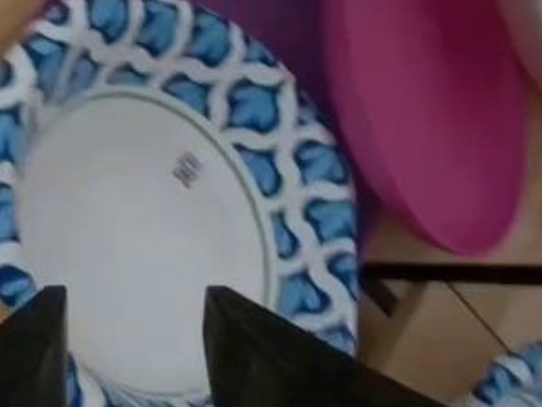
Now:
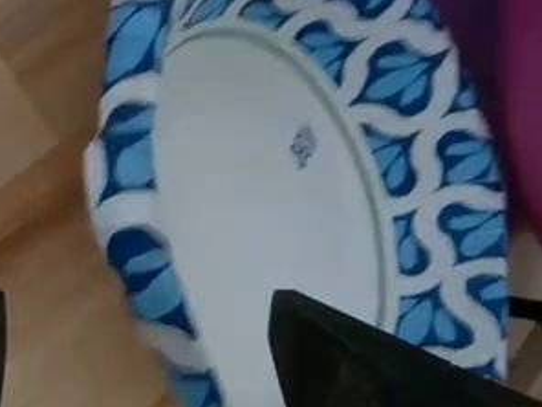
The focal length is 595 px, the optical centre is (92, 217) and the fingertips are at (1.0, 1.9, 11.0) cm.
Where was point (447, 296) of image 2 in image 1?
[312, 272]
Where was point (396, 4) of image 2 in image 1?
[233, 52]
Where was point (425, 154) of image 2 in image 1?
[285, 161]
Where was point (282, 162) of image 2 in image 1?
[170, 184]
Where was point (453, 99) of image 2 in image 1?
[297, 116]
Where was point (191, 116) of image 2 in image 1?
[81, 165]
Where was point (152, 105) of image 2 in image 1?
[7, 184]
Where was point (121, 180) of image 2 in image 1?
out of view
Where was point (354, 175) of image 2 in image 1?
[235, 184]
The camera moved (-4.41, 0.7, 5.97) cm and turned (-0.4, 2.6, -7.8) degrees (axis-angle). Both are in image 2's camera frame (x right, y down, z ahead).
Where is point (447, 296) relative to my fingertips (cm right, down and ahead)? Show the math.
Same point in image 1: (312, 272)
Lens distortion: small
Corrected for the turn = (312, 272) rotated by (0.4, -2.6, 7.8) degrees = (273, 294)
Shift in x = 273 − 447 = -174 px
Pixels from centre = 273 − 92 = 181 px
Depth = (focal length × move right − pixels from centre × move ahead) / shift = (595 × (-4.41) − 181 × 5.97) / (-174) = (-2623.95 − 1080.57) / (-174) = -3704.52 / (-174) = 21.3 cm
Right of the camera ≈ 12.9 cm
Down from the camera ≈ 2.8 cm
From the fingertips = (right, down, depth) − fingertips = (12.9, 2.8, 21.3) − (1.0, 1.9, 11.0) = (11.9, 0.9, 10.3) cm
Would the fingertips close on that exact spot? no
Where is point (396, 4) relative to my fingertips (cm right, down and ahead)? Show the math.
Same point in image 1: (233, 52)
Lens distortion: small
Corrected for the turn = (233, 52) rotated by (0.4, -2.6, 7.8) degrees = (226, 68)
Shift in x = 226 − 396 = -170 px
Pixels from centre = 226 − 92 = 134 px
Depth = (focal length × move right − pixels from centre × move ahead) / shift = (595 × (-4.41) − 134 × 5.97) / (-170) = (-2623.95 − 799.98) / (-170) = -3423.93 / (-170) = 20.1 cm
Right of the camera ≈ 10.4 cm
Down from the camera ≈ -7.3 cm
From the fingertips = (right, down, depth) − fingertips = (10.4, -7.3, 20.1) − (1.0, 1.9, 11.0) = (9.4, -9.2, 9.1) cm
Would the fingertips close on that exact spot? no
